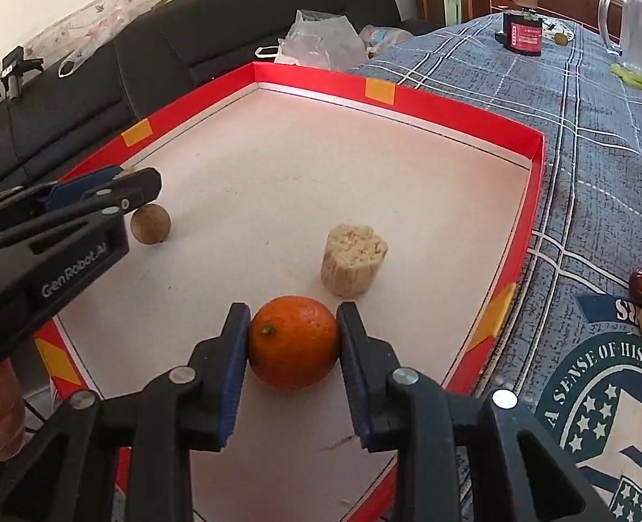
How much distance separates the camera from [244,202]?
0.615ft

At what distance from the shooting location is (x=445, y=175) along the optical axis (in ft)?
0.618

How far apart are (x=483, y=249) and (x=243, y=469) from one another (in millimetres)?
144

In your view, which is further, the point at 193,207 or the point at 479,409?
the point at 193,207

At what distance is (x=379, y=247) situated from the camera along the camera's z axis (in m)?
0.128

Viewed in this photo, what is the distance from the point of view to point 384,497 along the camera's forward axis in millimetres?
75

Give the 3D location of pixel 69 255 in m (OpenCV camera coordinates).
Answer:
(-0.076, 0.000, 0.081)

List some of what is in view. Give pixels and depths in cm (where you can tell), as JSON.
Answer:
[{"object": "pale ridged chunk", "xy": [353, 260], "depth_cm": 12.5}, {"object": "desk", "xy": [611, 154]}, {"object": "round brown ball", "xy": [151, 223], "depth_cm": 16.2}]

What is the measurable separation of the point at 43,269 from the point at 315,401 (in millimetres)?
102

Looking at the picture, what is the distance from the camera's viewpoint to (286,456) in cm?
10.6

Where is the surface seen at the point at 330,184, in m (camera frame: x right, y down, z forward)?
(0.006, -0.044, 0.192)

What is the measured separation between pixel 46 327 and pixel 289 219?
0.142 m

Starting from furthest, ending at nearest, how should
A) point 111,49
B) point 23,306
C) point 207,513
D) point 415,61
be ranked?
point 111,49, point 415,61, point 207,513, point 23,306

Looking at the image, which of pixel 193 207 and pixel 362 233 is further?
pixel 193 207

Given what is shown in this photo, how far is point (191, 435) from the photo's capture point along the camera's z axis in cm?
6.6

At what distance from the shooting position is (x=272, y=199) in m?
0.187

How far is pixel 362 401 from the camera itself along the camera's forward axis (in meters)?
0.079

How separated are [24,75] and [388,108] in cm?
118.7
